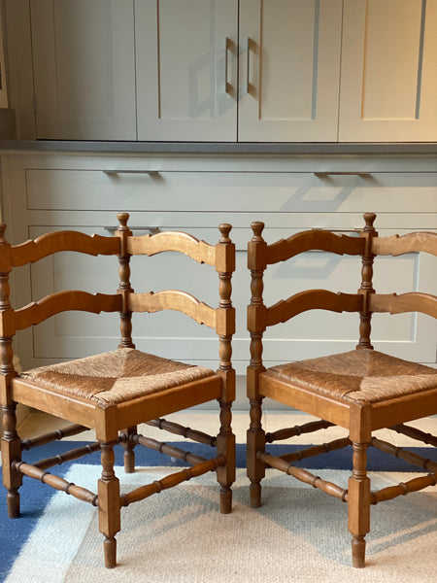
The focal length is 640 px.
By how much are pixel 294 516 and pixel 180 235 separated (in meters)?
0.75

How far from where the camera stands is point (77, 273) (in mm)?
2283

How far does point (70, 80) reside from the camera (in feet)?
7.95

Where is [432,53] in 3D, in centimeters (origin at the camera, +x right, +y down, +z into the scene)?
(80, -89, 238)

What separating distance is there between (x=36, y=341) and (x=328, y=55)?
1.52 m

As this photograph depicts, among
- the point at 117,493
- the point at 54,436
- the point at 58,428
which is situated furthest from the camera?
the point at 58,428

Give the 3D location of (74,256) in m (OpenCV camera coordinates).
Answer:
(-0.52, -0.13, 2.28)

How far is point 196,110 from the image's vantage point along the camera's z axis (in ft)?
8.03

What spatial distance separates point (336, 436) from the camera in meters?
2.12

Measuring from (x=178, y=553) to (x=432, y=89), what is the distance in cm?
189

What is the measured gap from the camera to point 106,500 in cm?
133

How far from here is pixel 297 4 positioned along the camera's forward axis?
2.36 meters

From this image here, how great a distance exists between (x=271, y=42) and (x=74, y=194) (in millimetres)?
935

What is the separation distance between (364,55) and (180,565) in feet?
6.22

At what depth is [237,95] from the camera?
7.98 feet

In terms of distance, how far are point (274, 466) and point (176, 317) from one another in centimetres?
88

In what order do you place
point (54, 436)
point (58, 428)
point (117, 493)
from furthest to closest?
point (58, 428) > point (54, 436) > point (117, 493)

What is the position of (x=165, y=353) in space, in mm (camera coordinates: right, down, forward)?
(-194, 226, 2336)

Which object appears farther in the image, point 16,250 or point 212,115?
point 212,115

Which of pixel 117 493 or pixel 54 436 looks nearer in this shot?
pixel 117 493

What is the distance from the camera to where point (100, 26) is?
239 cm

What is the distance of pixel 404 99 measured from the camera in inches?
95.0

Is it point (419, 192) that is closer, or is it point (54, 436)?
point (54, 436)
